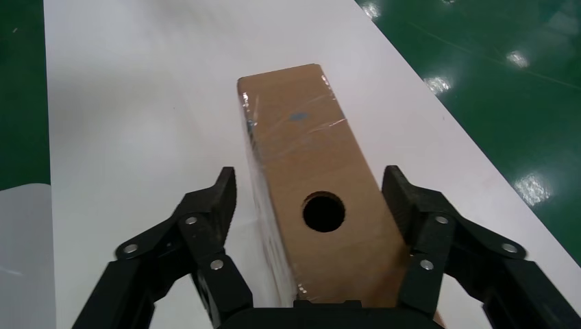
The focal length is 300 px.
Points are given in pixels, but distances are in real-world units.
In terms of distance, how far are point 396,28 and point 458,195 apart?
1626 millimetres

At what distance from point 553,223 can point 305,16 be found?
1316mm

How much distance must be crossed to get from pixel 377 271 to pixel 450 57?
1.817 meters

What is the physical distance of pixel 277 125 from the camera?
6.17 inches

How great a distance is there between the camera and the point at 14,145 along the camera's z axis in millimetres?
1212

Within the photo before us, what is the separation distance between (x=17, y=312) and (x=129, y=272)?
2.581 ft

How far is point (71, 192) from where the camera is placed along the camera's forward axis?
36.7 cm

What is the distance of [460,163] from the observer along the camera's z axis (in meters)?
0.411

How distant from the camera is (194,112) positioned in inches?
17.11

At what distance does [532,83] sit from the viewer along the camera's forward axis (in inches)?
59.98

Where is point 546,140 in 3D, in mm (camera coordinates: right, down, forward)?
(1175, -125, 1369)

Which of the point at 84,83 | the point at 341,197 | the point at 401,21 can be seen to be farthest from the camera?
the point at 401,21

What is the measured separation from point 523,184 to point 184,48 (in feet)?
4.690

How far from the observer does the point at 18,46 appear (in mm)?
1464

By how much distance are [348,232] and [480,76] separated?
1.784m

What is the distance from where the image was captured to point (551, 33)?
1692mm

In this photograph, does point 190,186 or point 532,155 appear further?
point 532,155

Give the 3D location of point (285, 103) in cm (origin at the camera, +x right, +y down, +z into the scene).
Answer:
(-0.4, -3.5, 16.3)

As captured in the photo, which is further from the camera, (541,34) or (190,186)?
(541,34)

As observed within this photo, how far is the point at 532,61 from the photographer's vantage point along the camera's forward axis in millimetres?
1596

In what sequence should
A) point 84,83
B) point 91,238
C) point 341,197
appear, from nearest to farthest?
point 341,197
point 91,238
point 84,83

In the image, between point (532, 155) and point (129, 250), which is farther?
point (532, 155)

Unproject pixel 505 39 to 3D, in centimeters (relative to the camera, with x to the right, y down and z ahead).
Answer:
(120.3, -72.6, 167.2)
